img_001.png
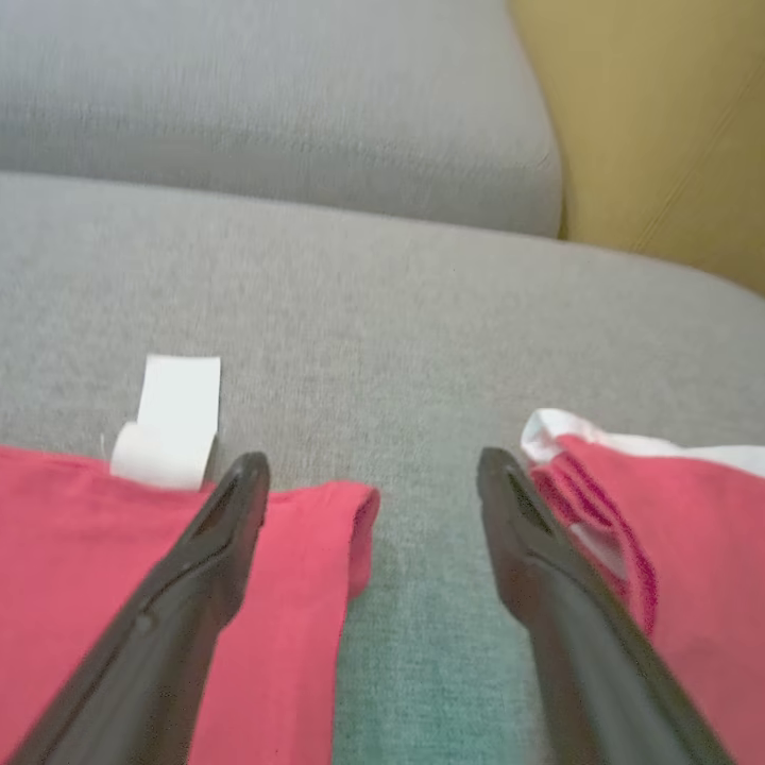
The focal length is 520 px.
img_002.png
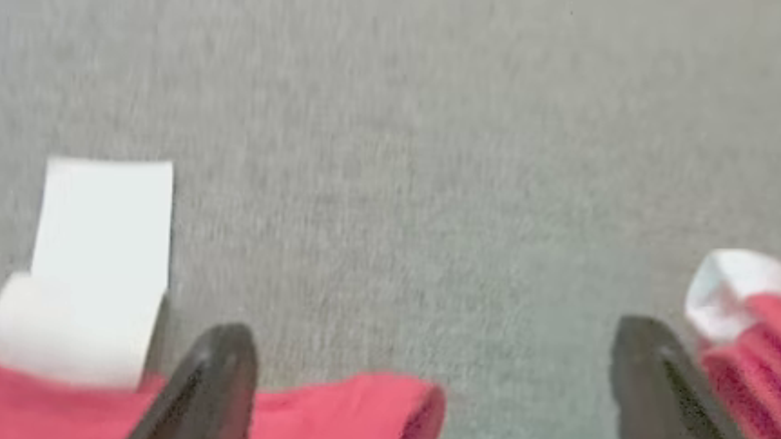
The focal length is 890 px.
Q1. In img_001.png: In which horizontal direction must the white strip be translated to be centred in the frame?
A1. right

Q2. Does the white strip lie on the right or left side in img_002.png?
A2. left

